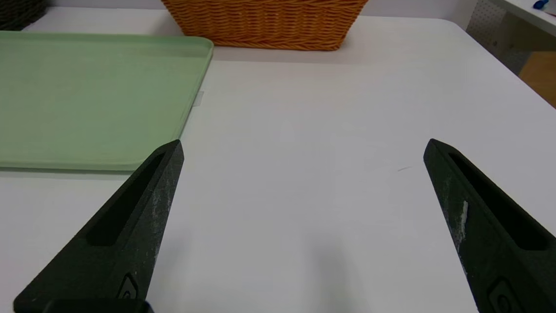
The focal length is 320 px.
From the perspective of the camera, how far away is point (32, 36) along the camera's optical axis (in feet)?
1.477

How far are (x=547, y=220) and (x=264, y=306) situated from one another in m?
0.223

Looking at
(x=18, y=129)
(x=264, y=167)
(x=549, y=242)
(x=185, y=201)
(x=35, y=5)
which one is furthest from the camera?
(x=35, y=5)

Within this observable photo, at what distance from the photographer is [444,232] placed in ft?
0.743

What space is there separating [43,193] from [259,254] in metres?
0.179

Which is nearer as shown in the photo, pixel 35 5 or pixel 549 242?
pixel 549 242

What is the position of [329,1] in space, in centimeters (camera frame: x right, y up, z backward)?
(6.2, 18.8, -38.5)

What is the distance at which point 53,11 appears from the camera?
21.93 inches

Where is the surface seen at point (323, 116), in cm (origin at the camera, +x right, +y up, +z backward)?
(4.7, 4.2, -33.3)

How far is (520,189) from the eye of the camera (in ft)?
0.856

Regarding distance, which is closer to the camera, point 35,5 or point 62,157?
point 62,157

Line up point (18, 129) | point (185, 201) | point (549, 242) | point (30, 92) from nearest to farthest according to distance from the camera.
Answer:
point (549, 242), point (185, 201), point (18, 129), point (30, 92)

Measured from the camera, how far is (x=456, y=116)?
341 mm

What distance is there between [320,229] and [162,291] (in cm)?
11.1

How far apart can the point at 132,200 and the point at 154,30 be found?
491 millimetres

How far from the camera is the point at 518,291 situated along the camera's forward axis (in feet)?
0.223

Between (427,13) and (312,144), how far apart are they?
44.8cm

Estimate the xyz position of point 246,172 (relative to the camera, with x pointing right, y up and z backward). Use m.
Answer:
(-0.027, -0.013, -0.268)

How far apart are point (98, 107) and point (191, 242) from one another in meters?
0.205

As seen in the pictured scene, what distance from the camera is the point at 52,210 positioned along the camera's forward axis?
232 millimetres

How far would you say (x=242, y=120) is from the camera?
32.4cm

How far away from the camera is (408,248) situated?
0.216 meters

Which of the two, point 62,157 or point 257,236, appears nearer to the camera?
point 257,236
